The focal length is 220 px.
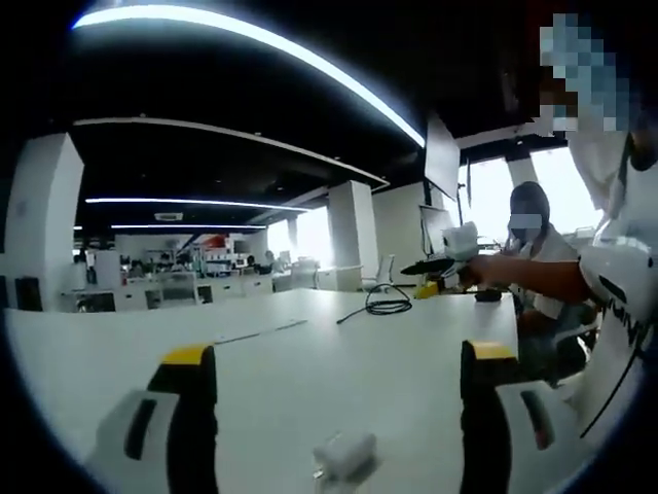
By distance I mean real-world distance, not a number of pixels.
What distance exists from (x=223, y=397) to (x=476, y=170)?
17.774 feet

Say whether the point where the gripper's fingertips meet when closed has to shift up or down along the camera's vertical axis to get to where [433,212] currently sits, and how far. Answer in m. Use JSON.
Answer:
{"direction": "up", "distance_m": 0.219}

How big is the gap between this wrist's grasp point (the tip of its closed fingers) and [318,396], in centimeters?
20.6

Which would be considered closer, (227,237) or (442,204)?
(442,204)

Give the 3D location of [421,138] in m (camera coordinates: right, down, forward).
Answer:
(1.374, -1.694, 2.912)

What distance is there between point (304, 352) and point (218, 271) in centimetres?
565.7

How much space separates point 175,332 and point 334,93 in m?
2.97

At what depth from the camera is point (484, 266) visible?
37.8cm

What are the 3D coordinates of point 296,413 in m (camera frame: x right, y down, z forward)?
(-0.047, 0.211, 0.212)

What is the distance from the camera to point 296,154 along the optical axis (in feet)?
12.39

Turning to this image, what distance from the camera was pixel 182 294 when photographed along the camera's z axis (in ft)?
6.05

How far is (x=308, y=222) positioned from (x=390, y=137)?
3751 mm

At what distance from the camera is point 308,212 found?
6538mm

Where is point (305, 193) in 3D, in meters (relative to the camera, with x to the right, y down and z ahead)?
(-0.779, -1.460, 5.916)

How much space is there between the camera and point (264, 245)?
6.94 meters

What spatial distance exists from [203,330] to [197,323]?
0.319 feet

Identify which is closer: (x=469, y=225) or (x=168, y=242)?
(x=469, y=225)

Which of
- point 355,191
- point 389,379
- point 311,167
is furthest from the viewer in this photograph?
point 355,191

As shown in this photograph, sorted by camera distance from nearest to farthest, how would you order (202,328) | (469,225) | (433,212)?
(469,225)
(202,328)
(433,212)

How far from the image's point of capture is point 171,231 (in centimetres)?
530.7

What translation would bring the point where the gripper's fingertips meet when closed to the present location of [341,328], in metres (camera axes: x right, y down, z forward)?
(0.024, 0.170, 0.427)

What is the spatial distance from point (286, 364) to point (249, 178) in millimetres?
4683

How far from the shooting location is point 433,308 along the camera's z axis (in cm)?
62.8

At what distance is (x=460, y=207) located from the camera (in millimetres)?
1672

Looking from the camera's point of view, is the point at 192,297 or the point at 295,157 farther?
the point at 295,157

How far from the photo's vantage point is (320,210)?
6.30 metres

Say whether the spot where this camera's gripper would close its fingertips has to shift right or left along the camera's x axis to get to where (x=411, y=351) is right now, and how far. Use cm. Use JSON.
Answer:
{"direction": "right", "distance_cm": 15.3}
